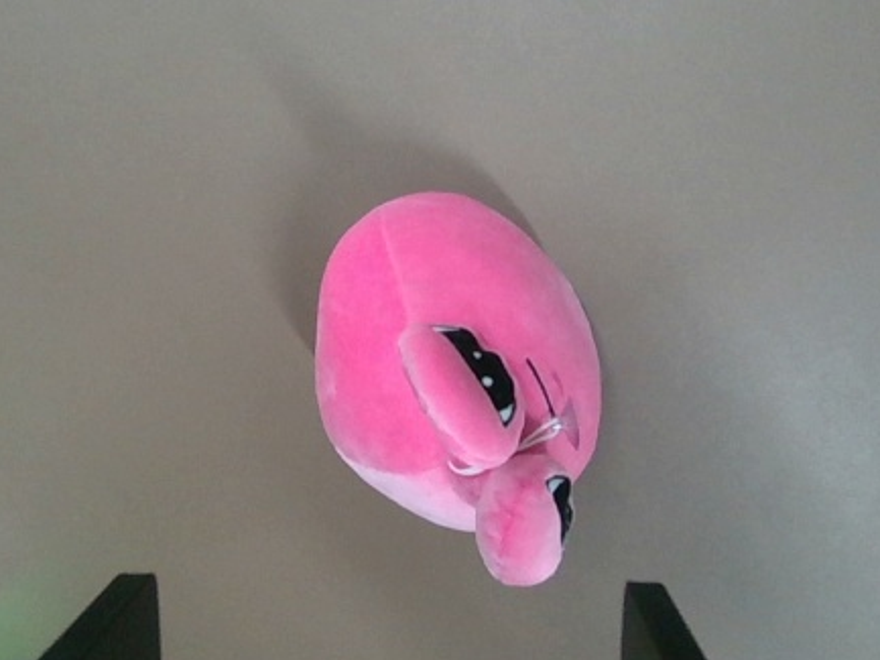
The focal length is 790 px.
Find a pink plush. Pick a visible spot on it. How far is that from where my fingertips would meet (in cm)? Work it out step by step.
Where the fingertips would meet: at (391, 629), depth ≈ 16.4 cm
Pink plush: at (460, 378), depth ≈ 30.8 cm
Ahead = object depth − fingertip depth = 30.8 − 16.4 = 14.4 cm
Right of the fingertips ≈ 1.8 cm
Down from the fingertips ≈ -4.4 cm
Total distance = √(ahead² + right² + down²) = √(14.4² + 1.8² + (-4.4)²) = 15.2 cm
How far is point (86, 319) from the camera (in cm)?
51.6
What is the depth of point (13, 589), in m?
0.595
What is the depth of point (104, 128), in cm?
47.3
